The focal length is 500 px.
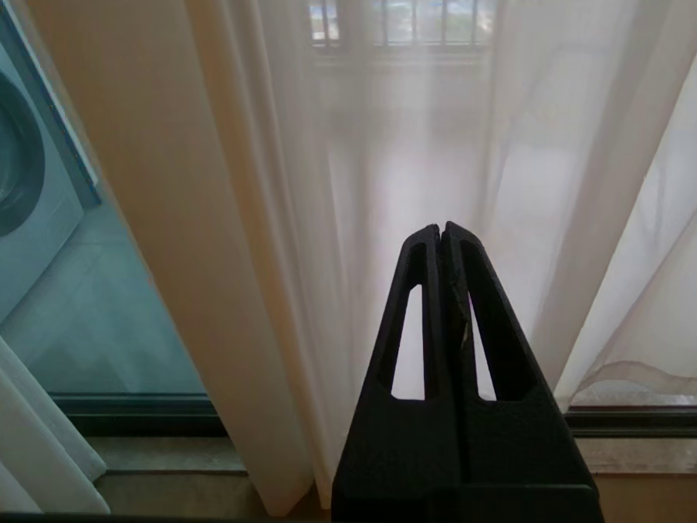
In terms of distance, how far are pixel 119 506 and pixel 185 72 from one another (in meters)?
0.973

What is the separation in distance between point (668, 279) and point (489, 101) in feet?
1.619

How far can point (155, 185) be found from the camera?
536 millimetres

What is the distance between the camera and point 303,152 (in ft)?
1.854

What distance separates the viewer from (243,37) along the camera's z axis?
1.391 ft

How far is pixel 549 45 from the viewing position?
49.8 centimetres

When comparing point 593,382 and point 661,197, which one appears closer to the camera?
point 661,197

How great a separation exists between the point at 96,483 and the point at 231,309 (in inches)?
28.02

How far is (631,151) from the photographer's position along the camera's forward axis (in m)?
0.483

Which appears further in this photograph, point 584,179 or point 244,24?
point 584,179

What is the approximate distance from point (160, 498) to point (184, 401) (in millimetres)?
202

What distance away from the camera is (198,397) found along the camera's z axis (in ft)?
3.870

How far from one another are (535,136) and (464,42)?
6.06 inches

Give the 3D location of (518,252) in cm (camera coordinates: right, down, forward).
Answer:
(25.7, -1.3, 72.4)

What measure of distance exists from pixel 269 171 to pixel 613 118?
0.355 m

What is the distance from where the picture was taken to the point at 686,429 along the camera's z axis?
3.474 feet

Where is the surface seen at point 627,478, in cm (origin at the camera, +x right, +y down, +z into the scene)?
(60.6, 47.1, 101.0)

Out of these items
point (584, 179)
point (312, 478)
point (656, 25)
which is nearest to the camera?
point (656, 25)

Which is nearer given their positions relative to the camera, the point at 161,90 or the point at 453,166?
the point at 161,90

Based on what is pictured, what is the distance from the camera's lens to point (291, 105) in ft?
1.724

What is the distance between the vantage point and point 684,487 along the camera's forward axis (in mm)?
979

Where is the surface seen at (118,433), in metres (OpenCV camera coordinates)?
(-0.519, 0.392, 1.189)

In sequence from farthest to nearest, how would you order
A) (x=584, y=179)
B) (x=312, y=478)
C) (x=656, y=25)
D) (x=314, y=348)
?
(x=312, y=478)
(x=314, y=348)
(x=584, y=179)
(x=656, y=25)
